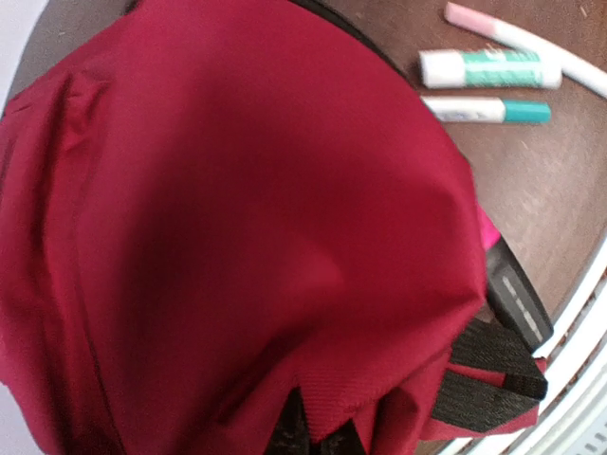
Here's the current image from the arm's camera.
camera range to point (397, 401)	12 centimetres
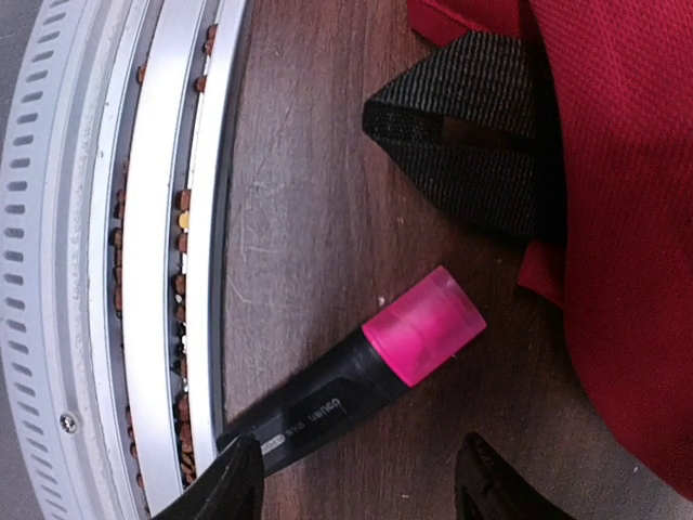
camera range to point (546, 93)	8 centimetres
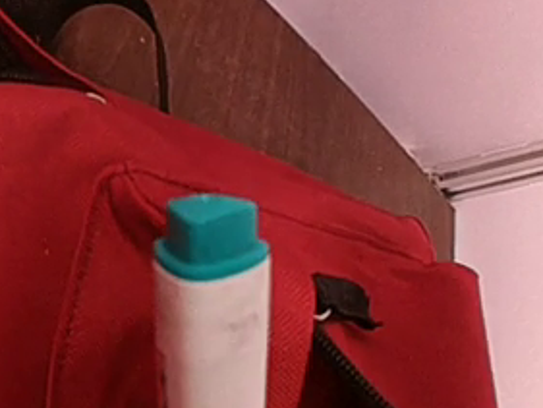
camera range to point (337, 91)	52 centimetres
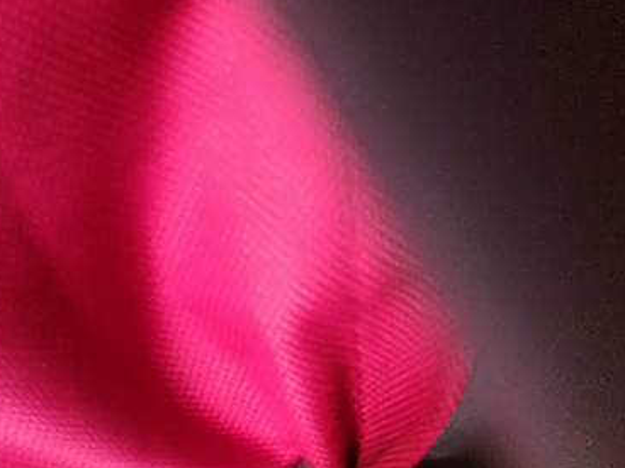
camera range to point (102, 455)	8 centimetres
